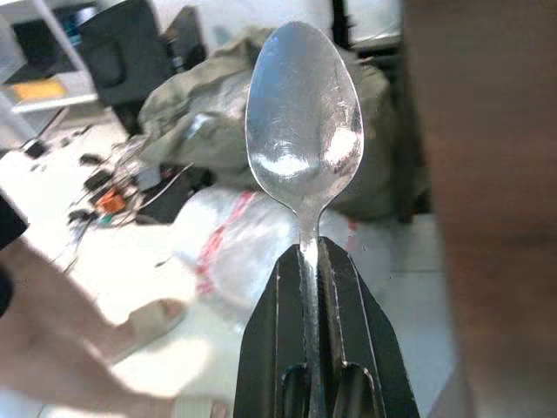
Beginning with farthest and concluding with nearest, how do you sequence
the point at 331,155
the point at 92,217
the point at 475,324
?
the point at 92,217 → the point at 475,324 → the point at 331,155

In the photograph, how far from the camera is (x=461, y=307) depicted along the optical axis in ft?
0.559

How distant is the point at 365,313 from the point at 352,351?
11 millimetres

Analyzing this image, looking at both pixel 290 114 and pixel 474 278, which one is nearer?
pixel 290 114

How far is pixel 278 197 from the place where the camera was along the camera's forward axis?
0.417 feet

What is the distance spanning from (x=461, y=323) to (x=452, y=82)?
20.6 cm

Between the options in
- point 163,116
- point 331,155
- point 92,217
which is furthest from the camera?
point 92,217

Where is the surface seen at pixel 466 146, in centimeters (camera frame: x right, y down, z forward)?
(12.4, -4.1, 23.8)

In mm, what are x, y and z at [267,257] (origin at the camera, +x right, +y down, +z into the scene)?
(-29, 98, 699)

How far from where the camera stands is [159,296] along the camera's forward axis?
3.356 ft

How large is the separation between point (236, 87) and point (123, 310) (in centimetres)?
71.6

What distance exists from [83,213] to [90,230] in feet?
0.270

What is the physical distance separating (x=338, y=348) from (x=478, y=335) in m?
0.125

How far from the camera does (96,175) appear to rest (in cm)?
142.6

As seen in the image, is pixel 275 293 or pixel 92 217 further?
pixel 92 217

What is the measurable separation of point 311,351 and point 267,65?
0.355 ft

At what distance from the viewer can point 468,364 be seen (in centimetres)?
15.5

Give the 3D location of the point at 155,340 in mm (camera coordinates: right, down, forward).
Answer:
(-339, 354, 942)

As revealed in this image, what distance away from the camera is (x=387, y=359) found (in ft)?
0.223

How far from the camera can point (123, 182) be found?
1365 millimetres

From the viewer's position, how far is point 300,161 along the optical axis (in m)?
0.128

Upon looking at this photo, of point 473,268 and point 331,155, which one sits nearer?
point 331,155

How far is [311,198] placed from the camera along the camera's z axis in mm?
122
